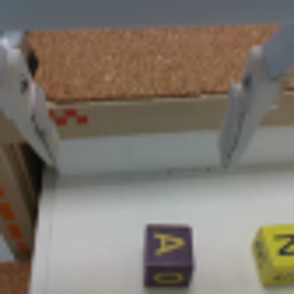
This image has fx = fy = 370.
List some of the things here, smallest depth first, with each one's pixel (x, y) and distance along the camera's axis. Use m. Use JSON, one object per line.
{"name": "purple letter cube", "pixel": [169, 246], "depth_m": 0.271}
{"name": "yellow letter cube", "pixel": [274, 246], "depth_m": 0.274}
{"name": "cardboard box", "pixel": [78, 120], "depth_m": 0.279}
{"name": "cardboard box", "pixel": [19, 201], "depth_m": 0.353}

